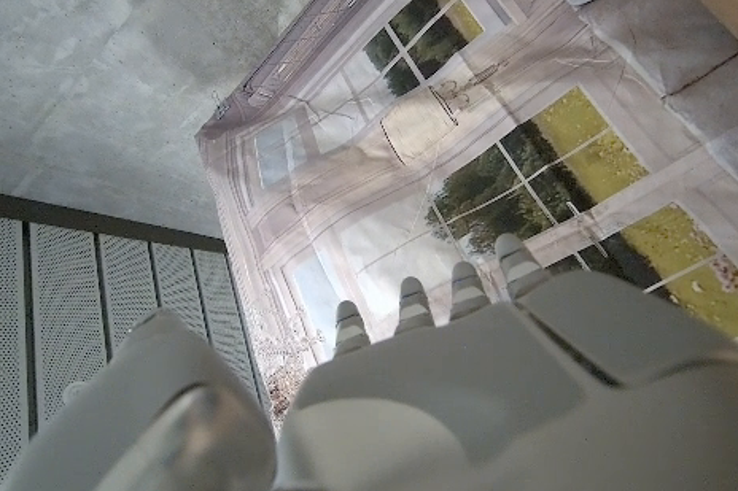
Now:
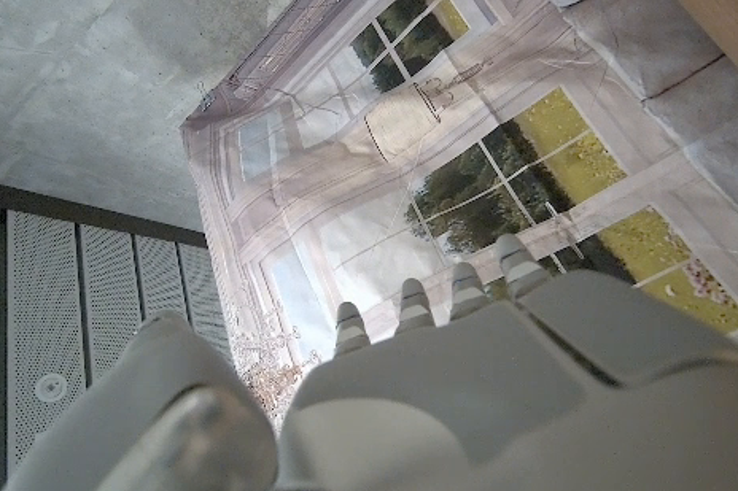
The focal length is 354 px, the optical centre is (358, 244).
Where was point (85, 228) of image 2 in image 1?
[104, 237]
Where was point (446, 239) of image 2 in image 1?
[468, 240]
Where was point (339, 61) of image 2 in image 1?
[353, 66]
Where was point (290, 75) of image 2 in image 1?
[304, 81]
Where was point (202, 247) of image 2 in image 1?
[216, 252]
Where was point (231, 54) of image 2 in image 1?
[243, 62]
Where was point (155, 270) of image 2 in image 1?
[171, 277]
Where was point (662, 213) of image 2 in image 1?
[686, 210]
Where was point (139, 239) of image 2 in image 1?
[155, 246]
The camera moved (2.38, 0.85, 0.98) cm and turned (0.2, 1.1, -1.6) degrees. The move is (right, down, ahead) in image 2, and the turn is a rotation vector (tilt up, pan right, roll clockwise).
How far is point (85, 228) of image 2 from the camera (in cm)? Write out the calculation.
Match in image 1: (104, 237)
Lens distortion: small
With the camera's turn undone = (104, 237) rotated by (-0.2, -1.1, 1.6) degrees = (94, 231)
Disparity in x = 94 − 85 = 9 px, too small to triangulate
Depth by eye ≈ 126.2 cm
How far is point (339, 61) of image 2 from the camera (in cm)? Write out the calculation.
Match in image 1: (353, 66)
Lens distortion: small, but non-square pixels can throw off triangulation
Depth by eye ≈ 75.4 cm
